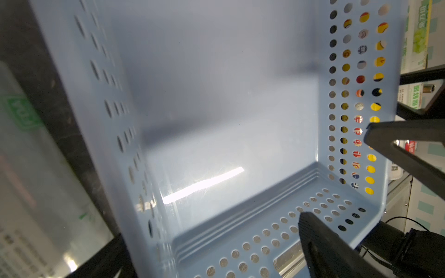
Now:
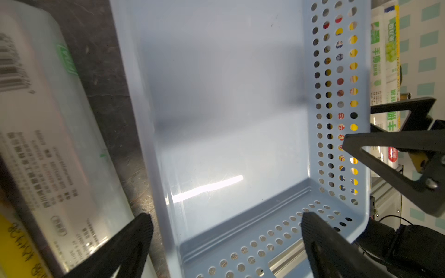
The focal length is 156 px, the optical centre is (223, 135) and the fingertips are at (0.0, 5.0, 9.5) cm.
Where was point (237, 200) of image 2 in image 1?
[238, 194]
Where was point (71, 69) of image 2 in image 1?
[28, 123]
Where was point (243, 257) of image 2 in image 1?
[245, 254]
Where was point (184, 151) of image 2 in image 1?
[175, 149]
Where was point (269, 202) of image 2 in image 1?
[272, 191]
